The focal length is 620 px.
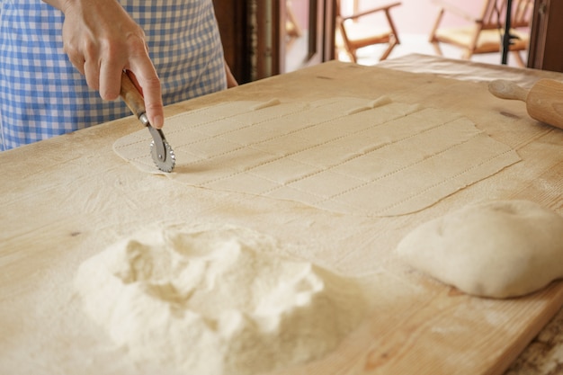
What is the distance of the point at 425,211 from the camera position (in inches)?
39.1

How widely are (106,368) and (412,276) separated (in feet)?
1.32

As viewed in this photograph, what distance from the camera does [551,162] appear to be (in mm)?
1200

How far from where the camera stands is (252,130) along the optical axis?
4.48 feet

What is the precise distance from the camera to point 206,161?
47.5 inches

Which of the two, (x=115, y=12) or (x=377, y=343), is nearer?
(x=377, y=343)

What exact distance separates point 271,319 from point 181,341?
0.32 feet

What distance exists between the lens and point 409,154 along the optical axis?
123 centimetres

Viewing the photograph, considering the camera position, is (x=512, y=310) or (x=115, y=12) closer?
(x=512, y=310)

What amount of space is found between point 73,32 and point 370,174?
611 mm

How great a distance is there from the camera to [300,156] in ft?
4.00

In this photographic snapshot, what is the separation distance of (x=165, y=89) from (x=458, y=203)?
0.88 metres

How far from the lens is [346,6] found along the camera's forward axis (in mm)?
6301

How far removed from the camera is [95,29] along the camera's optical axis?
1119mm

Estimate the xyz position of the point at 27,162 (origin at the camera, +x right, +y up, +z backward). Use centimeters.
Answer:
(-49, 5, -119)

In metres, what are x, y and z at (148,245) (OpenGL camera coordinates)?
(-0.18, -0.08, -0.82)

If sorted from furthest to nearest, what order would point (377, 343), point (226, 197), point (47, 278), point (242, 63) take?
point (242, 63) > point (226, 197) > point (47, 278) > point (377, 343)

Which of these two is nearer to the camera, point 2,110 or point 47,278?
point 47,278

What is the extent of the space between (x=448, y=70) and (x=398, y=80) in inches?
10.2

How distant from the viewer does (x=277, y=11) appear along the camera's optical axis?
340 cm

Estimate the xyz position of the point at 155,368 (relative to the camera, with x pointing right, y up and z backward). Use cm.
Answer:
(-13, -19, -64)

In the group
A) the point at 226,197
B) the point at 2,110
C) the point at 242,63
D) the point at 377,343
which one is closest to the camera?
the point at 377,343

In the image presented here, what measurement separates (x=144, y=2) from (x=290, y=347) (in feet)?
3.67
